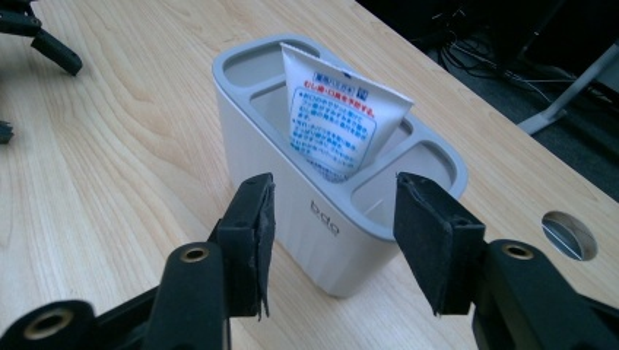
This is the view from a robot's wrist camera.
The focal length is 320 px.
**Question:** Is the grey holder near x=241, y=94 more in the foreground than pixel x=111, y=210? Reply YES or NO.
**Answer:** YES

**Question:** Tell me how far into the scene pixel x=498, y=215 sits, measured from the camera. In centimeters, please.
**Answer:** It's 29.4 cm away.

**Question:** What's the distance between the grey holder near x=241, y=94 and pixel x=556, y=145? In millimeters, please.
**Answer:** About 1683 mm, straight-line.

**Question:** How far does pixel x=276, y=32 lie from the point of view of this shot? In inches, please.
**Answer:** Approximately 16.3 in.

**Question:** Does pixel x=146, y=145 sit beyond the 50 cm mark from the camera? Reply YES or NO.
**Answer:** NO

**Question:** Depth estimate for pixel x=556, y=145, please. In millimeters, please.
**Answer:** I'd estimate 1405 mm.

